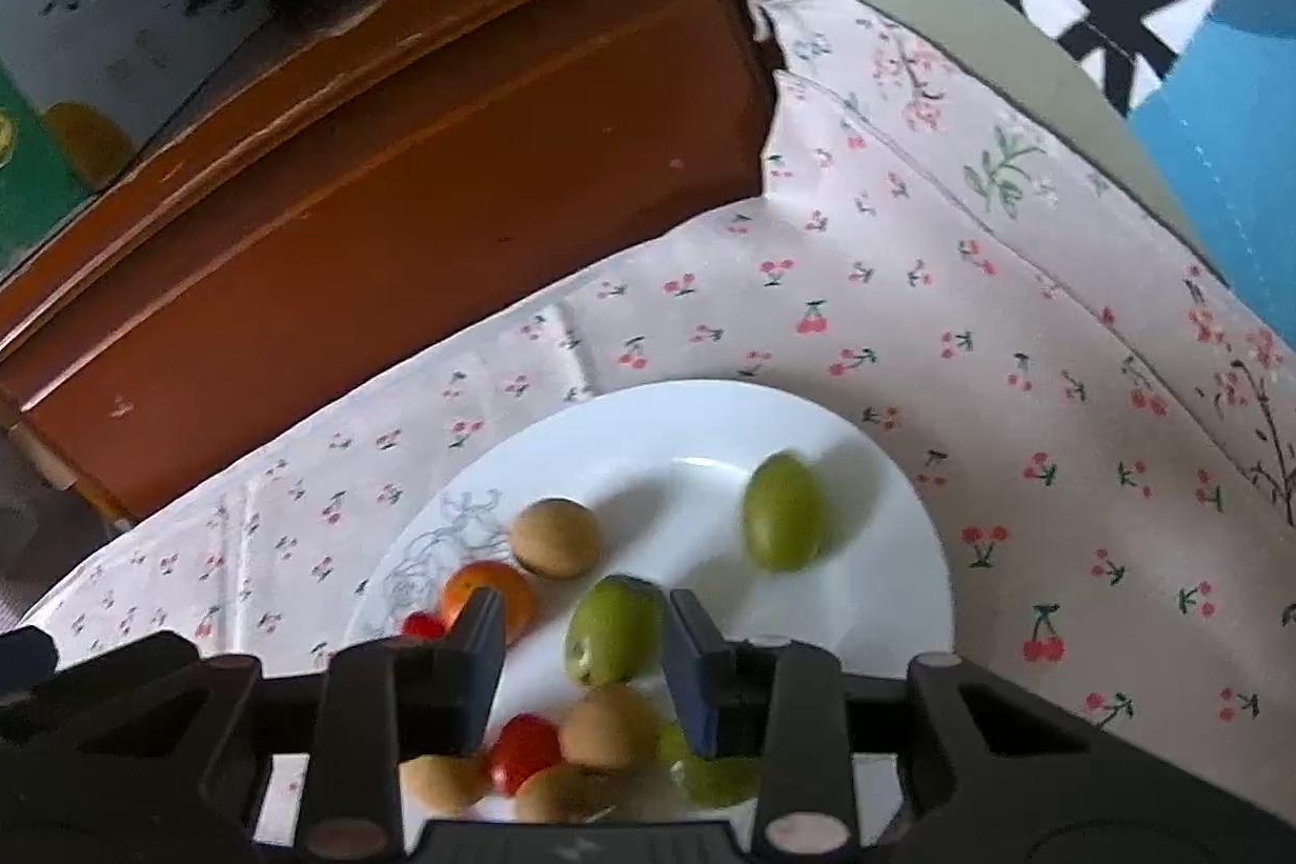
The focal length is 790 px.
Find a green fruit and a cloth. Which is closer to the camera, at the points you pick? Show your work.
Green fruit: at (782, 497), depth ≈ 22.4 cm
Cloth: at (1132, 573), depth ≈ 17.8 cm
Depths: 17.8 < 22.4
Closer: cloth
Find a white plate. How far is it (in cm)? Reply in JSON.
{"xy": [665, 459], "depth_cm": 27.9}
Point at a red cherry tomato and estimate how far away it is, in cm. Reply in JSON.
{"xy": [524, 748], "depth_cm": 21.2}
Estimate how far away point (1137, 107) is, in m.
0.122
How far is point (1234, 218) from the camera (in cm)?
10.9
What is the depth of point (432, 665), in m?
0.102
